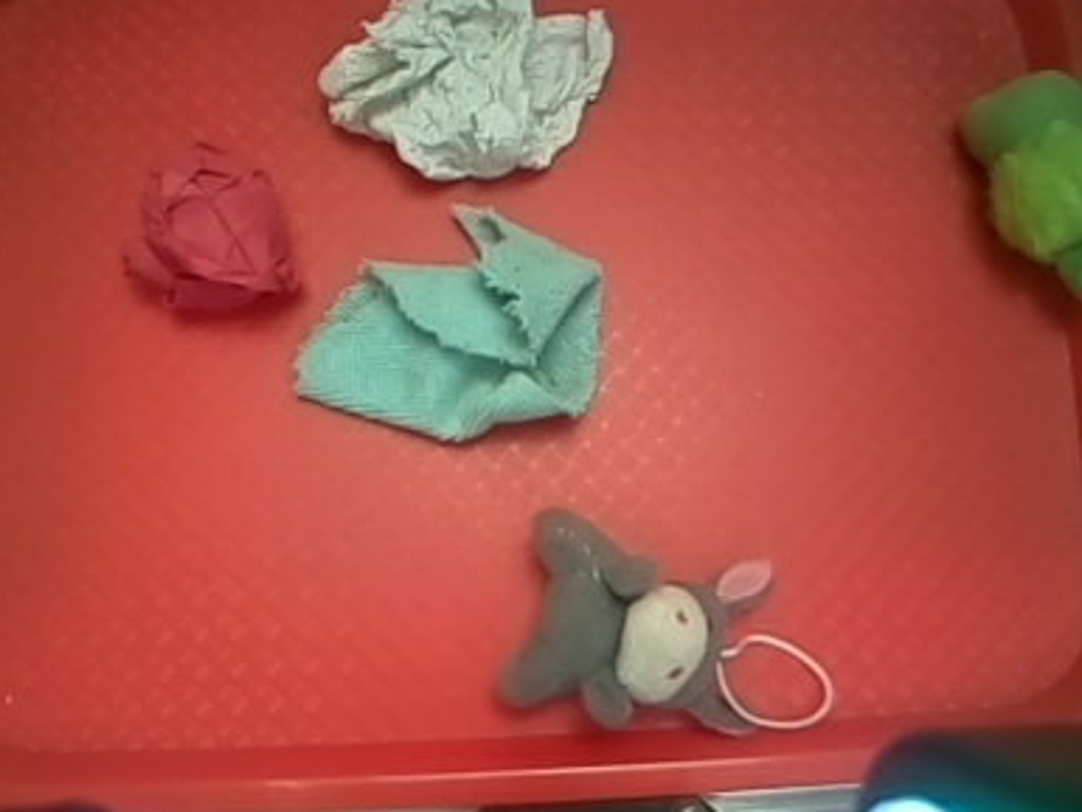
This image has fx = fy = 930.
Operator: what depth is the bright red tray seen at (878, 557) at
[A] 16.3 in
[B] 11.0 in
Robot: [B]
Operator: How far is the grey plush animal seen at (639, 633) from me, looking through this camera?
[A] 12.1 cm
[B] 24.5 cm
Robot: [B]
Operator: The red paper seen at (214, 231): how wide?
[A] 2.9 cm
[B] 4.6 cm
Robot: [B]
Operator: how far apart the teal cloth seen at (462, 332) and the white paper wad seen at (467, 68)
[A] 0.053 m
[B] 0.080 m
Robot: [B]
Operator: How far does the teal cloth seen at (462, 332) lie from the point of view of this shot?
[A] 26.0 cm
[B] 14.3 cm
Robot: [A]
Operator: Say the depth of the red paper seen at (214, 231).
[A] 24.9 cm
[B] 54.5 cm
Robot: [A]
